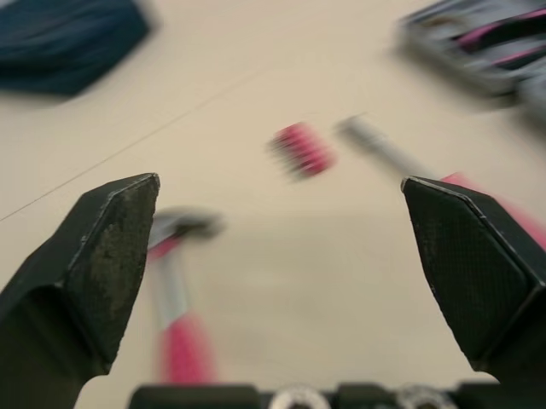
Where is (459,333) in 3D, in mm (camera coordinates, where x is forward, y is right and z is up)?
(73, 41, -29)

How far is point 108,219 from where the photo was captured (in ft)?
0.219

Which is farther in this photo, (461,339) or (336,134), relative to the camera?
(336,134)

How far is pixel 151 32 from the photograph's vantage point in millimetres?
421

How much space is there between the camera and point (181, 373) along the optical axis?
0.156 meters

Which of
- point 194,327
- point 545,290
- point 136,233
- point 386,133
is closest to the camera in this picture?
point 545,290

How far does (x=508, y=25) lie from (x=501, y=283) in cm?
28.6

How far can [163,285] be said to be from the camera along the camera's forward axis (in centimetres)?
19.7

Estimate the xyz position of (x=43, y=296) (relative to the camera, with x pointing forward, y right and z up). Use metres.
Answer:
(0.054, -0.038, -0.015)

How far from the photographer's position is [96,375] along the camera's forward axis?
6.7 centimetres

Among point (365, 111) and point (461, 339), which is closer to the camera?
point (461, 339)

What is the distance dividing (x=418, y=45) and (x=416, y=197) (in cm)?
24.8

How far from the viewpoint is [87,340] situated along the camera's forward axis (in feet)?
0.201

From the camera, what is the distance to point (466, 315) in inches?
2.78

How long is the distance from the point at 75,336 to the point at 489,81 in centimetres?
28.3

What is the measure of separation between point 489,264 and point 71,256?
0.077m

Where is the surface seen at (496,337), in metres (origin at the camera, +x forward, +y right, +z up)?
(0.062, 0.042, -0.025)

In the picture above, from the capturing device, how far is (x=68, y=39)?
0.331 m

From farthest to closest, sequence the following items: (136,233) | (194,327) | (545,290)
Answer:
1. (194,327)
2. (136,233)
3. (545,290)

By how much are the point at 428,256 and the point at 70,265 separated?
0.080 meters

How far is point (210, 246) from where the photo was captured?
0.694 ft

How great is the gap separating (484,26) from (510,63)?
0.051 m

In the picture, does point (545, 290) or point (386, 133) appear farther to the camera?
point (386, 133)
